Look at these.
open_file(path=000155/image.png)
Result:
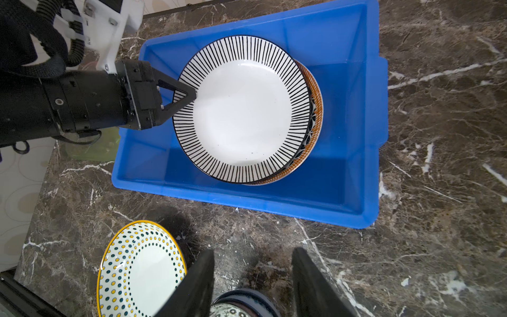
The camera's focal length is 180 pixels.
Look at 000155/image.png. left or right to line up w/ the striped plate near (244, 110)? left
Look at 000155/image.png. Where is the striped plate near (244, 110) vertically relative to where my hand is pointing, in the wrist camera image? 0.024 metres up
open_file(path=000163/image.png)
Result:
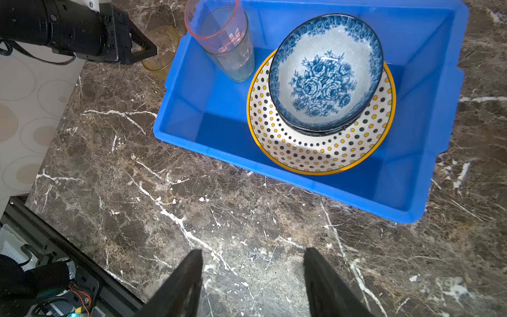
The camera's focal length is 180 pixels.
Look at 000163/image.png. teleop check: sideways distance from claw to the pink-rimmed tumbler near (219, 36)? 0.044 metres left
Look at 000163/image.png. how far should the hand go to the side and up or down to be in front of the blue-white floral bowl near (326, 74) 0.100 metres right / 0.073 metres up
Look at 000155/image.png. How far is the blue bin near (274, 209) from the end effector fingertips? 0.101 metres
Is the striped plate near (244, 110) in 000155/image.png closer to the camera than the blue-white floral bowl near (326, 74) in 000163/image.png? nope
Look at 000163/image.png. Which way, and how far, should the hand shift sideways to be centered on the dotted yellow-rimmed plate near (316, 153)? 0.098 metres right
